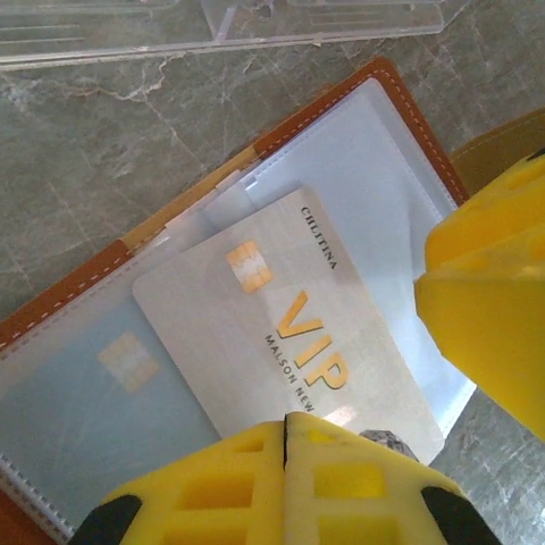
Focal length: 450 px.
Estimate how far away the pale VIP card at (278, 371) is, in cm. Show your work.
Actual size ≈ 5.1 cm
Endpoints: (205, 412), (380, 316)
Apparent size = √((380 - 205)² + (412 - 316)²) = 200 px
Depth = focal length · actual size / apparent size = 450 · 5.1 / 200 = 11.5 cm
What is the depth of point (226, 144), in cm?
11.9
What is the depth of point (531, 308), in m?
0.067
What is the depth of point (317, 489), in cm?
6.4
